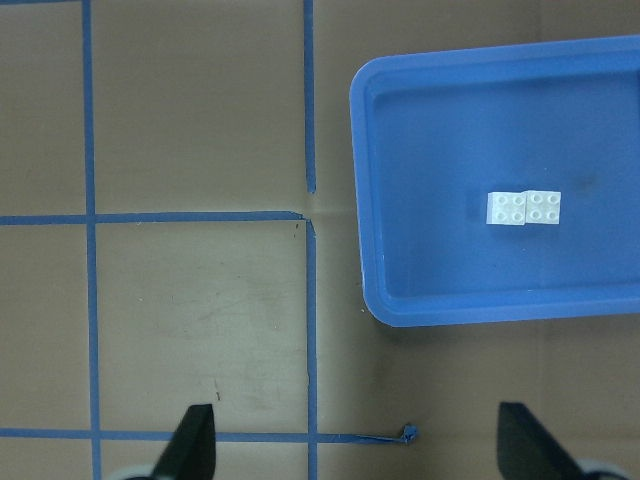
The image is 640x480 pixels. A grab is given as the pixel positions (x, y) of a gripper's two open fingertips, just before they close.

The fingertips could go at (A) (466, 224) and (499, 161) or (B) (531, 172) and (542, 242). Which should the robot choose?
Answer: B

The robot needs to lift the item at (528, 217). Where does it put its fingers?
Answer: [[519, 181], [519, 233]]

